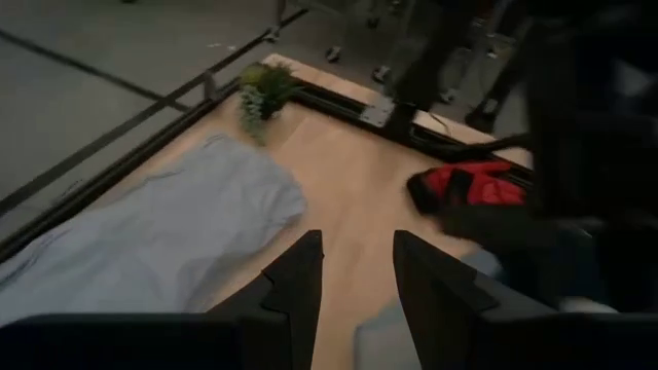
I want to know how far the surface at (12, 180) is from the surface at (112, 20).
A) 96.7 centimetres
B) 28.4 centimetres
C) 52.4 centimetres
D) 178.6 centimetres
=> D
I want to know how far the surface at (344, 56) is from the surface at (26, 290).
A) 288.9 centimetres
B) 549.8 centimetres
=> A
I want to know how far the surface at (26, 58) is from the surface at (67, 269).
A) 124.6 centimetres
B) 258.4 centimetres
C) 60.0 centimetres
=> B
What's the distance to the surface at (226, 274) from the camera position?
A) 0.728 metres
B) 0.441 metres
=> B
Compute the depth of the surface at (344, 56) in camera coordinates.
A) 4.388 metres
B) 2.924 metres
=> B
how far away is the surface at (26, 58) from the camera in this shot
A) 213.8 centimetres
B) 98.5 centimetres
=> A
